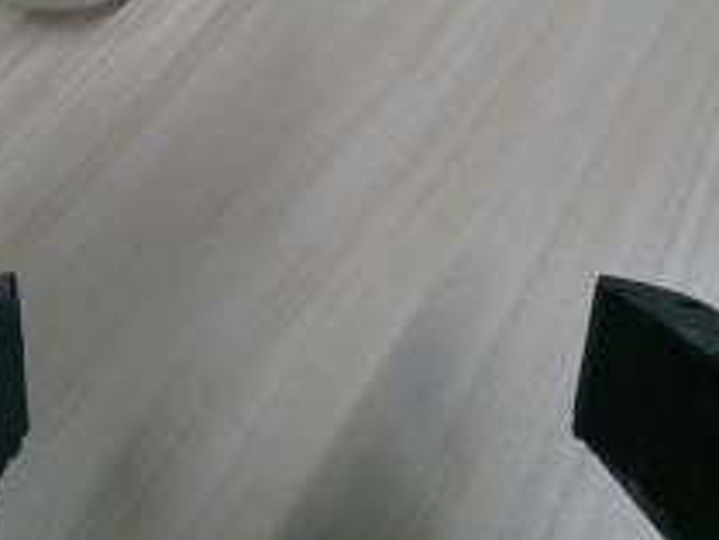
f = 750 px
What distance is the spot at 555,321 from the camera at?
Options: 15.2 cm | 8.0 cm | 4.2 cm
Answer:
15.2 cm
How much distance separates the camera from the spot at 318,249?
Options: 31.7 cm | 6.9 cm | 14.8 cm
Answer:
14.8 cm
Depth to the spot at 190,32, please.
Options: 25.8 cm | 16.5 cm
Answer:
16.5 cm
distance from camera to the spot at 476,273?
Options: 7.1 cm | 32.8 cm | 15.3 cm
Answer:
15.3 cm
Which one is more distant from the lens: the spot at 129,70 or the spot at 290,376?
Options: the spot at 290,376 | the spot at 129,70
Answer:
the spot at 129,70
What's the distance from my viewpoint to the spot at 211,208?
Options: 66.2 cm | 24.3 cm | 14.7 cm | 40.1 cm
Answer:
14.7 cm
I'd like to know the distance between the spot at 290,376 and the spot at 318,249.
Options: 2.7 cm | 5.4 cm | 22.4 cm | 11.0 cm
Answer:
2.7 cm
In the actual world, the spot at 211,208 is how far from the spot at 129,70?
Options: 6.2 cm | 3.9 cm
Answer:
3.9 cm
